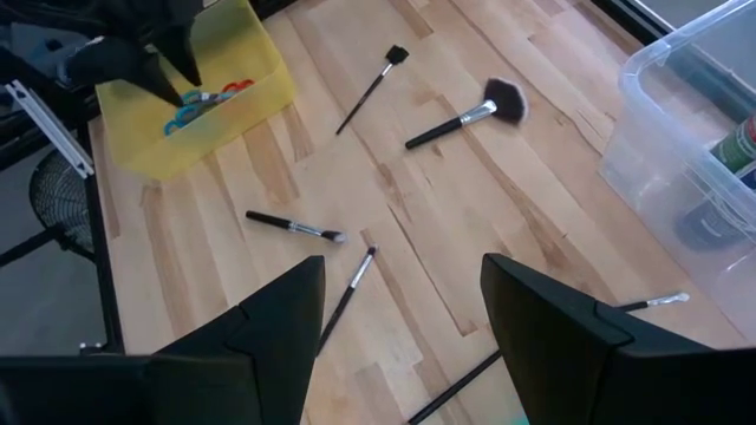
13 cm forward along the gripper axis — would that still leave it short of the green paint bottle @ (734, 151)? Reply YES or NO.
YES
Whether the green paint bottle @ (734, 151) is to the gripper's right. Reply YES or NO.
YES
